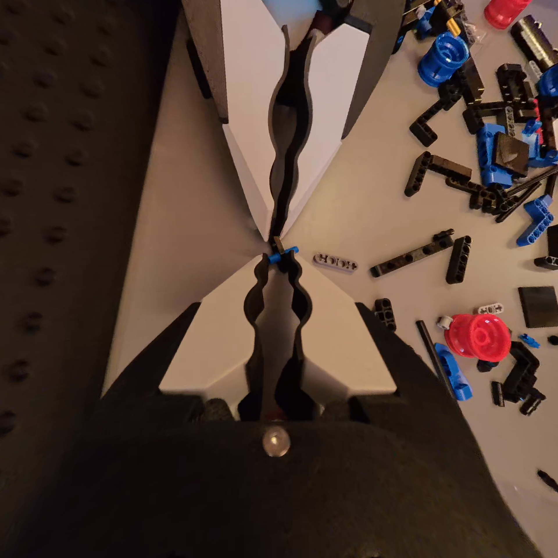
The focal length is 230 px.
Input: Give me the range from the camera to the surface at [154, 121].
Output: 155 millimetres
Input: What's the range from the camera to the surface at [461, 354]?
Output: 163 millimetres
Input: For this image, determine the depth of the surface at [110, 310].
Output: 129 millimetres
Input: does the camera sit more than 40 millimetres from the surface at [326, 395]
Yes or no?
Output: yes
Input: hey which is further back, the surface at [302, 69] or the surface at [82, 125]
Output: the surface at [82, 125]
